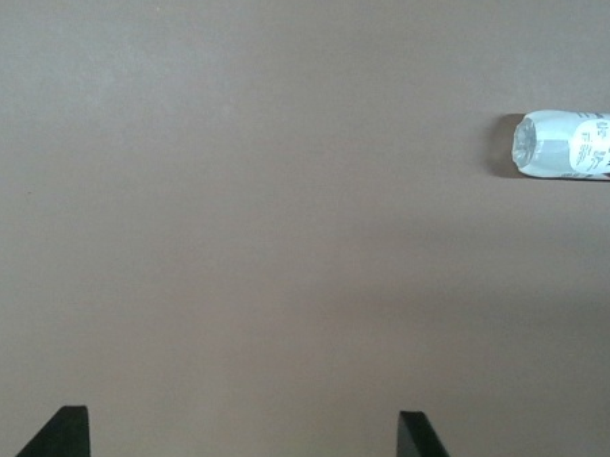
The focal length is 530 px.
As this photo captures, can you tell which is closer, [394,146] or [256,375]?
[394,146]

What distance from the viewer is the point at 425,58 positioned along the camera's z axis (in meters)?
0.632

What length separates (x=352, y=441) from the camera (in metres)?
0.714

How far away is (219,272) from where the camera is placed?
665mm

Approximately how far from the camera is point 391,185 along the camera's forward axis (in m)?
0.656

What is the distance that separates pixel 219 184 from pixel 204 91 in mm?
113

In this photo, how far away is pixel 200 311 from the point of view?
67.3cm

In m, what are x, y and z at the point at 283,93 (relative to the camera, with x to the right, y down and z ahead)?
(-0.027, -0.161, 0.631)

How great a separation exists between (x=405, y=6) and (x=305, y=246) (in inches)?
12.12

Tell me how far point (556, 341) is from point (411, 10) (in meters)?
0.460

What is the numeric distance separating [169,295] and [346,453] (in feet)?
1.071

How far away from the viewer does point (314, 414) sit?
27.73 inches

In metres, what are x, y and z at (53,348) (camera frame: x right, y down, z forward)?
(-0.334, 0.159, 0.673)

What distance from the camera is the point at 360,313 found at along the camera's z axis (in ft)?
2.239

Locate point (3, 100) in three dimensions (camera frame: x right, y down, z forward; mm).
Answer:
(-366, -155, 617)

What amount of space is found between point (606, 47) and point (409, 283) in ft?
1.190

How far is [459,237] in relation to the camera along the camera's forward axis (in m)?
0.671

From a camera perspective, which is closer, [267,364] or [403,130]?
[403,130]

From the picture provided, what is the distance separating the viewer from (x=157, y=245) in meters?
0.655

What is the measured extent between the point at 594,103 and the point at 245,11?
432mm

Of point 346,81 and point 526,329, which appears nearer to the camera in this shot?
point 346,81
